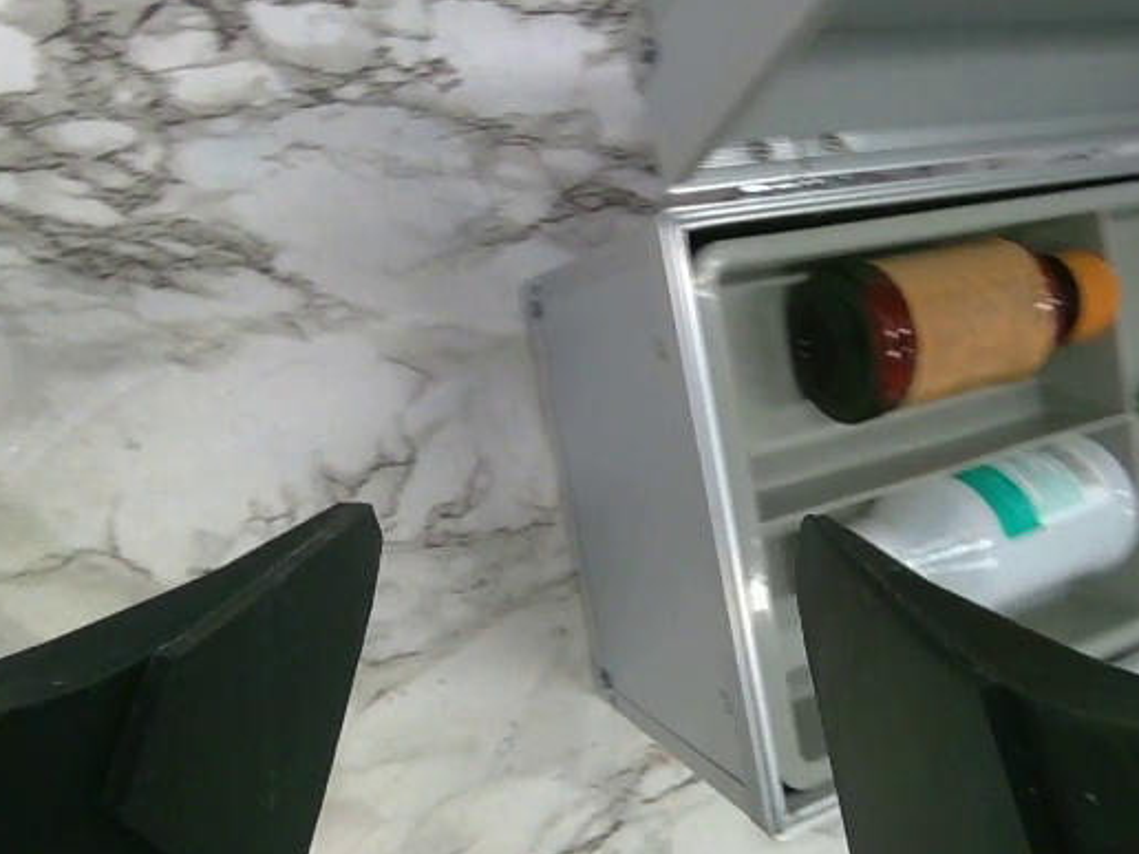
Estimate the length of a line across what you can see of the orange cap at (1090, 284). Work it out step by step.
Physical size ≈ 2.5 cm
Edges: (1087, 252), (1096, 333)
Size in the image = √((1096 − 1087)² + (333 − 252)²) = 81 px
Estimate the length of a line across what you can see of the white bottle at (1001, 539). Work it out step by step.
Physical size ≈ 4.1 cm
Edges: (979, 465), (1022, 604)
Size in the image = √((1022 − 979)² + (604 − 465)²) = 145 px
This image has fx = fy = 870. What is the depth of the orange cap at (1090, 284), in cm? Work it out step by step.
Depth = focal length × physical size ÷ size in the image = 870 × 2.5 ÷ 81 = 26.9 cm
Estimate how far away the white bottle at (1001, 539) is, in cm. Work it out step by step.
Depth = focal length × physical size ÷ size in the image = 870 × 4.1 ÷ 145 = 24.6 cm
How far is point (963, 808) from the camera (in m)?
0.08
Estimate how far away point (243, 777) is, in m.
0.10
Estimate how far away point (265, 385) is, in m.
0.28
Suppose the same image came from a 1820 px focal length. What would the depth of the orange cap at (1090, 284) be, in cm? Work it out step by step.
Depth = focal length × physical size ÷ size in the image = 1820 × 2.5 ÷ 81 = 56.2 cm
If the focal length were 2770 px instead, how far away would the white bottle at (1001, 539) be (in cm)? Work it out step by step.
Depth = focal length × physical size ÷ size in the image = 2770 × 4.1 ÷ 145 = 78.3 cm
